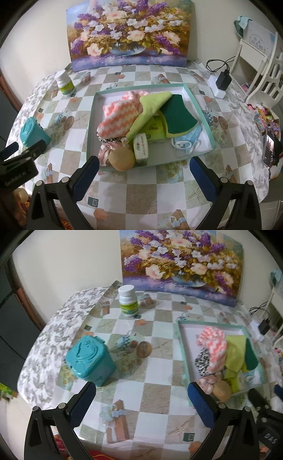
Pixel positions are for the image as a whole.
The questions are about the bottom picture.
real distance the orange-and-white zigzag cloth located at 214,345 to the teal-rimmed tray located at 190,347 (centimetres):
8.5
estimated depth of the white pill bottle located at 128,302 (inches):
12.0
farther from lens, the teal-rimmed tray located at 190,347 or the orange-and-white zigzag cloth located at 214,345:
teal-rimmed tray
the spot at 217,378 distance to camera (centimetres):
20.0
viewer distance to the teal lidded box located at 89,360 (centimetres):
17.7
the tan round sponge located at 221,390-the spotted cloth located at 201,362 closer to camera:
tan round sponge
